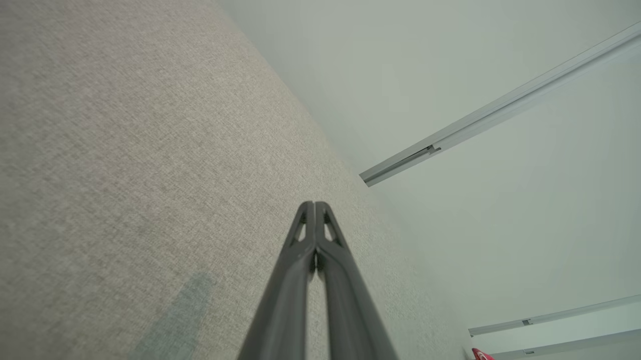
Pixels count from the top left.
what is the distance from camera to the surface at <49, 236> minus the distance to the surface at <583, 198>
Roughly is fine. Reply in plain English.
That's about -0.61 m.
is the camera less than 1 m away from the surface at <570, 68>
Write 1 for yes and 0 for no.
1
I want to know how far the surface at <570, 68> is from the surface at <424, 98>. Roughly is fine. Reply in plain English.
Around 0.33 m, point to point.
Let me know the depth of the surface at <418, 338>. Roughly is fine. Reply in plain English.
Its depth is about 0.32 m.
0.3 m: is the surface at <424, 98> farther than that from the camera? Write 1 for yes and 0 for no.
1
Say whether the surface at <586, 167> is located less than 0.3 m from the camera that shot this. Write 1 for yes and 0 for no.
0
